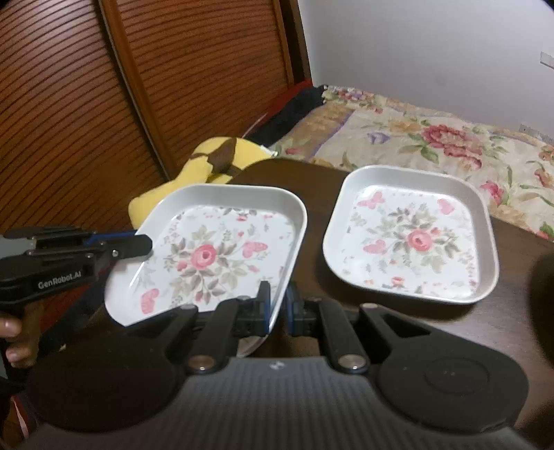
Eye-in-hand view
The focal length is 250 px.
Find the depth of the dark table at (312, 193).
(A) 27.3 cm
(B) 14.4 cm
(A) 27.3 cm
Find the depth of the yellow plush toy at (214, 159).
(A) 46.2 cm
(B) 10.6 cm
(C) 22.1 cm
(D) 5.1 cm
(A) 46.2 cm
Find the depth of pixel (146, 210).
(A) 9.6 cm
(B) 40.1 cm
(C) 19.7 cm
(B) 40.1 cm
